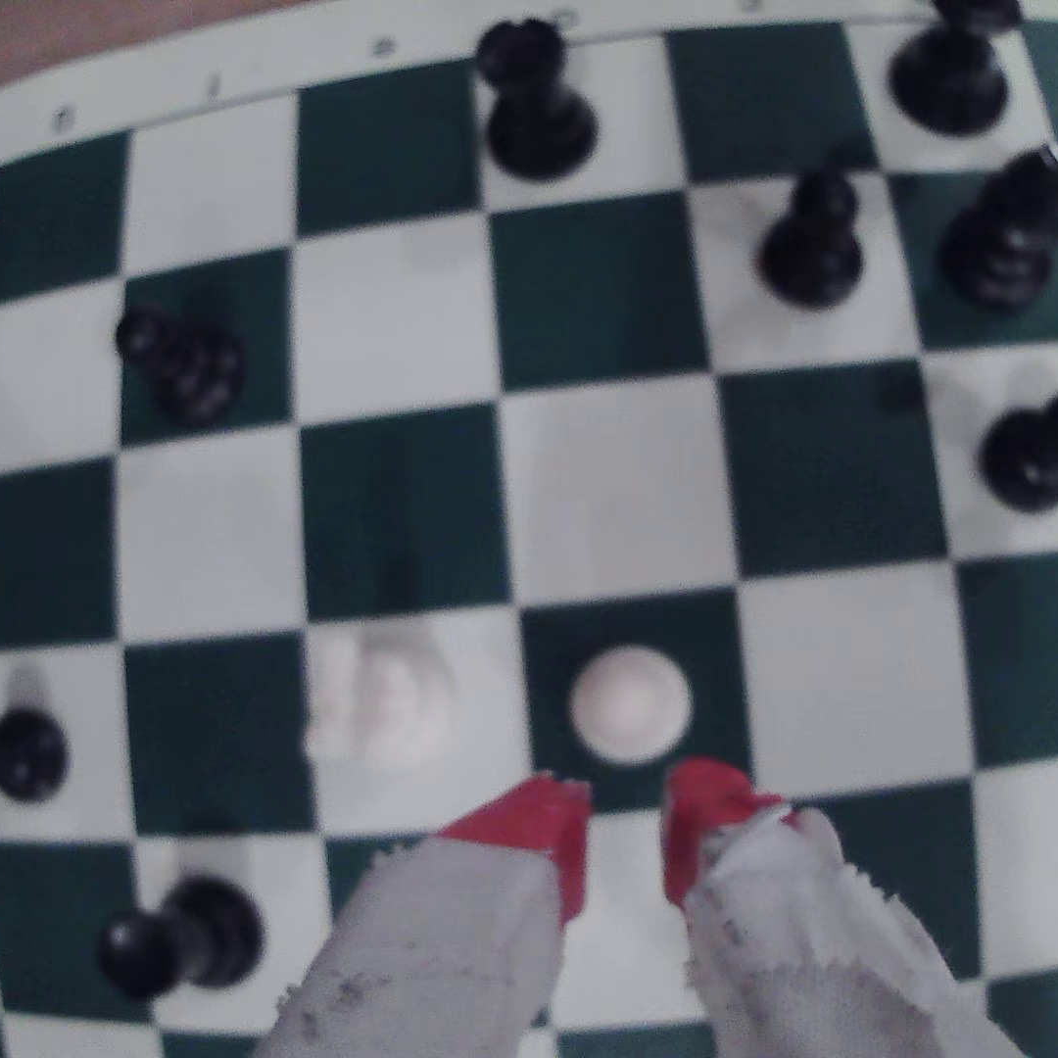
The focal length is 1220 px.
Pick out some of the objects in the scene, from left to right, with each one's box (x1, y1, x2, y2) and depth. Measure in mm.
1. black chess piece: [97, 878, 264, 1000], 187 mm
2. black chess piece: [114, 306, 244, 427], 205 mm
3. white chess piece: [305, 634, 454, 771], 184 mm
4. black chess piece: [476, 19, 598, 181], 202 mm
5. white chess piece: [570, 646, 692, 765], 186 mm
6. black chess piece: [757, 169, 864, 310], 195 mm
7. black chess piece: [890, 0, 1024, 137], 197 mm

